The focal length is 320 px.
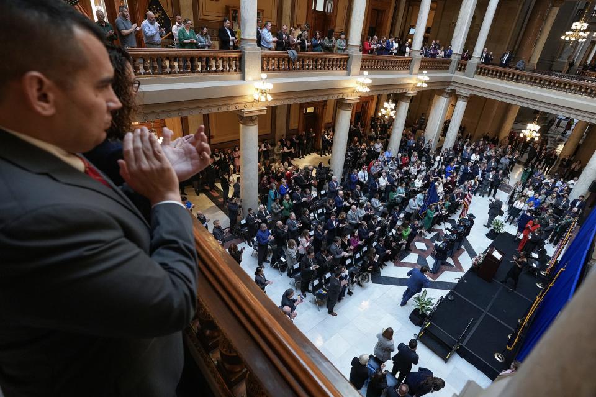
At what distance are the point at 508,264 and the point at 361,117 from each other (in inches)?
541

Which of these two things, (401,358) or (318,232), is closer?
(401,358)

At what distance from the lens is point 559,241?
11.5 meters

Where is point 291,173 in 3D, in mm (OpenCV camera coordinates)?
(-237, -903, 11805)

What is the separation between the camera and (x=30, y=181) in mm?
656

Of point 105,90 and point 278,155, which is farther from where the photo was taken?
point 278,155

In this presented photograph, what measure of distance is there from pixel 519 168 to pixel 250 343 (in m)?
21.5

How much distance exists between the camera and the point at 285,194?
10.4m

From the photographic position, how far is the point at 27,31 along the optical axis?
0.67m

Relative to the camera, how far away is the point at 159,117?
762 centimetres

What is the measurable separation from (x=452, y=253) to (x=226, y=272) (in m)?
10.5

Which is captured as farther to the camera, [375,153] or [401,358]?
[375,153]

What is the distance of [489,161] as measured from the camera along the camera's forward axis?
15.2 metres

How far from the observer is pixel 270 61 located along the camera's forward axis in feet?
31.1

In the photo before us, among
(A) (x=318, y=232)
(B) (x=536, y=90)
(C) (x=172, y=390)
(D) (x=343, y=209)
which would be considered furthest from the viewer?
(B) (x=536, y=90)

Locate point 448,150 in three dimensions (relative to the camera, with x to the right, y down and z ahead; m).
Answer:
(7.48, -2.41, 16.14)

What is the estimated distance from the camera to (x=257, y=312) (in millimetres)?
1269

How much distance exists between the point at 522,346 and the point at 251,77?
917 centimetres

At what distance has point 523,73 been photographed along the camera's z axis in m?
14.9

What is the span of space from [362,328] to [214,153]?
29.1 ft

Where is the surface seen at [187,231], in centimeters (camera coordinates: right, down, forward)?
(-32, 10, 95)

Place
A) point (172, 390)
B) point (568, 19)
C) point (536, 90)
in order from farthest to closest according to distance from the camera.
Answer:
point (568, 19) > point (536, 90) > point (172, 390)

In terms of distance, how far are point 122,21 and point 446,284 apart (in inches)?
406
